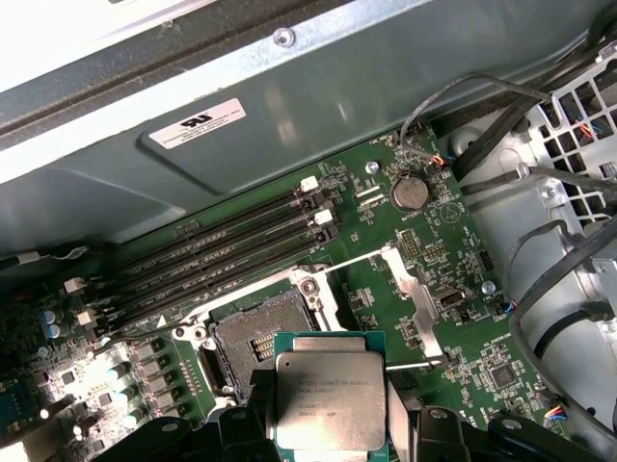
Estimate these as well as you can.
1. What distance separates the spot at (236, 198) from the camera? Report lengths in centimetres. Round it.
23 centimetres
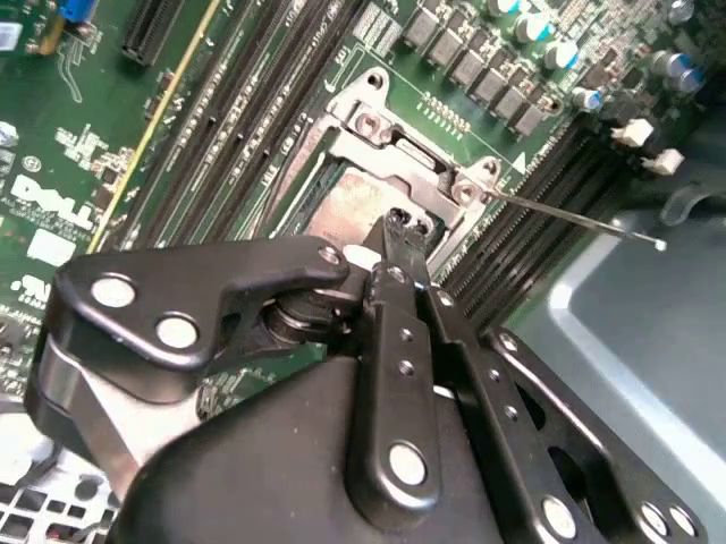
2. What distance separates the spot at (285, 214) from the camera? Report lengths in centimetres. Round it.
17 centimetres
